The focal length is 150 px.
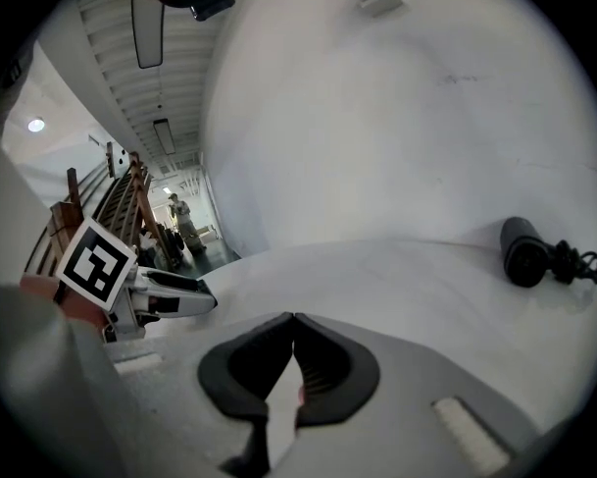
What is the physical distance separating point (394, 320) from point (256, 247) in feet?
4.209

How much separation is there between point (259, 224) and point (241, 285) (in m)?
0.813

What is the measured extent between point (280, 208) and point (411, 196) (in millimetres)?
566

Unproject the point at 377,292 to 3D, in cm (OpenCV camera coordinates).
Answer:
(11.0, 7.3, 18.4)

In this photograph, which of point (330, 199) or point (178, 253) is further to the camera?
point (178, 253)

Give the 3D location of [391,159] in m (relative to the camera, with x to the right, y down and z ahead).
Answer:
(0.206, -0.175, 0.272)

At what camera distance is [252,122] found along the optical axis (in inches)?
24.92

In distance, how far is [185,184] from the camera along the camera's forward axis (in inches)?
123.35

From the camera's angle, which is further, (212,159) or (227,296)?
(212,159)

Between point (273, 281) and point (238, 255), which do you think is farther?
point (238, 255)

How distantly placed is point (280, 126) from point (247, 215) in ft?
2.738

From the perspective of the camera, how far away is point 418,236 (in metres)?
0.282

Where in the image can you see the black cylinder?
[521, 251]

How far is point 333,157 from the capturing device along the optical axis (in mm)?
387

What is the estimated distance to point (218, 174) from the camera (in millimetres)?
1589

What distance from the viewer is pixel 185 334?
16.4 cm

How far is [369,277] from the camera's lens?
0.217 metres

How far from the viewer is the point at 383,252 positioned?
0.272m
